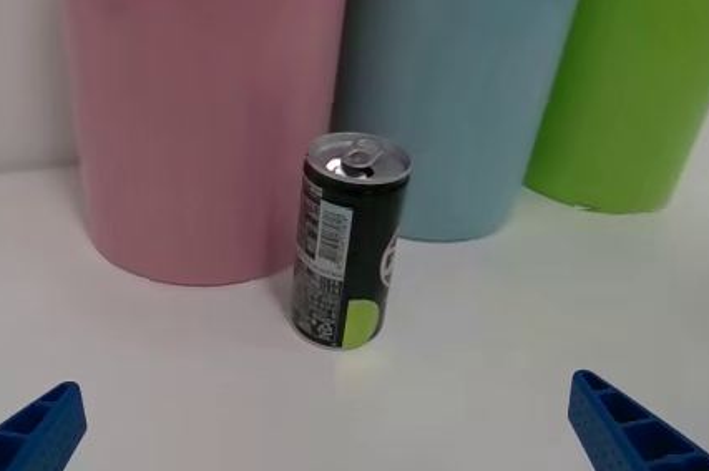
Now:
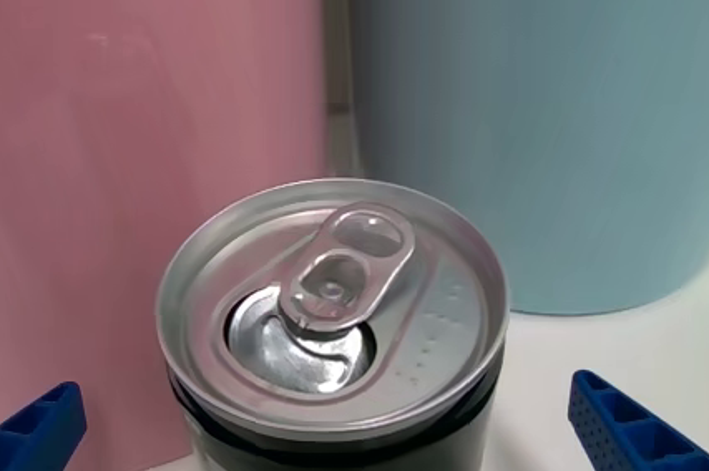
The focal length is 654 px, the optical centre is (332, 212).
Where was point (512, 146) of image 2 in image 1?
[413, 147]
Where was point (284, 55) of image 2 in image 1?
[326, 94]
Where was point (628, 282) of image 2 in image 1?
[465, 223]
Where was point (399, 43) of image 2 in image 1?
[365, 97]
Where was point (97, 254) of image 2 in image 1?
[252, 161]
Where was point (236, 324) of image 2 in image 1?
[331, 164]
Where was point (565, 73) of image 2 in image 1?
[436, 115]
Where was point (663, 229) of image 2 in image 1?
[480, 195]
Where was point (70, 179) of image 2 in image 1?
[253, 127]
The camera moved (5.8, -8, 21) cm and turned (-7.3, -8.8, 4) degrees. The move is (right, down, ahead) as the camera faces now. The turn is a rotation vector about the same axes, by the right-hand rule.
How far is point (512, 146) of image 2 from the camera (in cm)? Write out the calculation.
In image 1: (413, 147)
Lens distortion: small
With the camera's turn undone = (413, 147) rotated by (7.3, 8.8, -4) degrees = (513, 48)
Shift in y = 48 - 146 = -98 px
Pixels from centre = 48 - 212 = -164 px
Depth = (focal length * move down - pixels from centre * move ahead) / shift = (654 * (-8) - (-164) * 21) / (-98) = (-5232 - (-3444)) / (-98) = -1788 / (-98) = 18.2 cm
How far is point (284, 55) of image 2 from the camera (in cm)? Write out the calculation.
In image 1: (326, 94)
Lens distortion: small
With the camera's turn undone = (326, 94) rotated by (7.3, 8.8, -4) degrees = (417, 1)
Shift in x = 417 - 284 = 133 px
Pixels from centre = 417 - 332 = 85 px
Depth = (focal length * move right - pixels from centre * move ahead) / shift = (654 * 5.8 - 85 * 21) / 133 = (3793.2 - 1785) / 133 = 2008.2 / 133 = 15.1 cm
